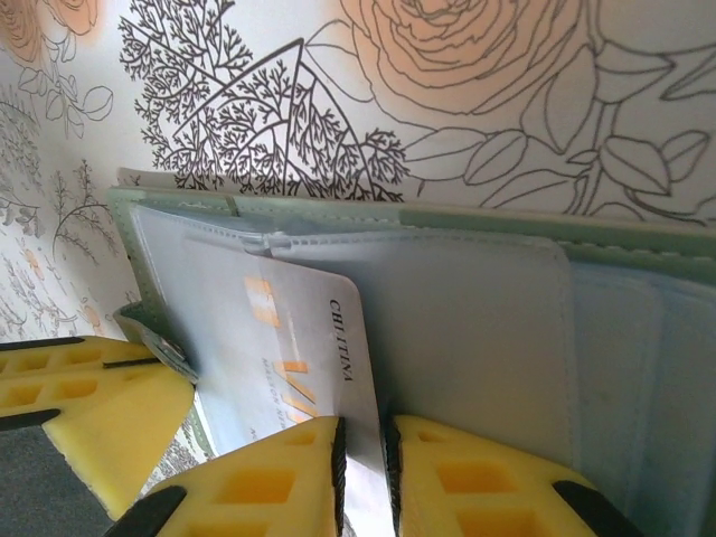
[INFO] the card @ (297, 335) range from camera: 93 mm
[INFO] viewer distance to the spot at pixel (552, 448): 69 mm
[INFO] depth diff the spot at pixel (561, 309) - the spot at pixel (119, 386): -62 mm
